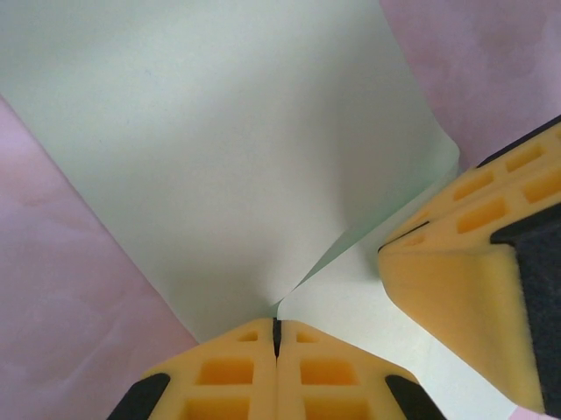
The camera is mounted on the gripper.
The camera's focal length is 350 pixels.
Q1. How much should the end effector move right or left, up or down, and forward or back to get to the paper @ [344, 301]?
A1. 20mm to the right, 3mm up and 12mm forward

